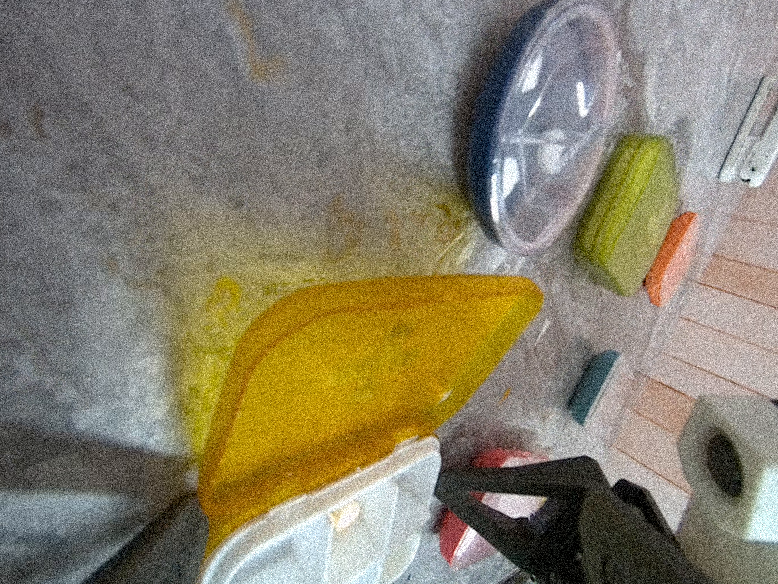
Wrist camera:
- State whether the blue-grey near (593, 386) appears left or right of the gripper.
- right
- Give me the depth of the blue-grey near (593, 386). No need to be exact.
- 13 inches
